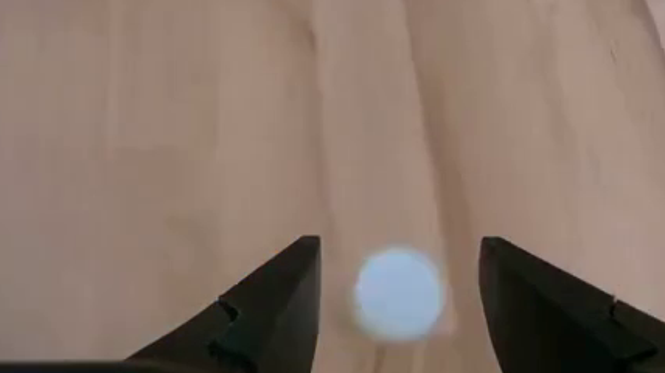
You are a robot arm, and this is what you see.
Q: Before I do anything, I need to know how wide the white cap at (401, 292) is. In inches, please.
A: The white cap at (401, 292): about 1.1 in.
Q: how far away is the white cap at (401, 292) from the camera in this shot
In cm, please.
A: That's 14.9 cm.
